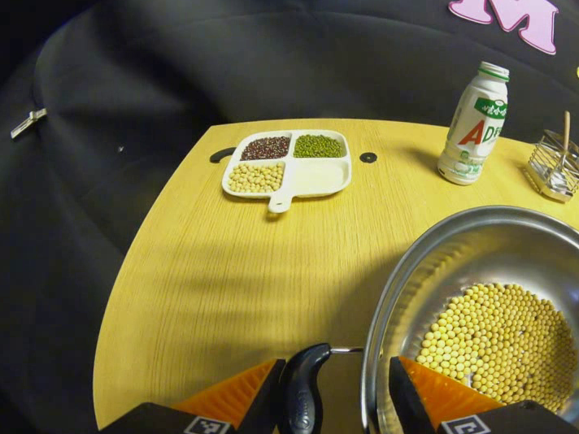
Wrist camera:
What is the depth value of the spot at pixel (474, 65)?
15 in
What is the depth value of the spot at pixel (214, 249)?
10 in
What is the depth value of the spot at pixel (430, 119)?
20 in
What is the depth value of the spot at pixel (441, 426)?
2 in
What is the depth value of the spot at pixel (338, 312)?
8 in
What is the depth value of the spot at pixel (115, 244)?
21 in
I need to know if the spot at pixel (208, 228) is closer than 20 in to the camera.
yep
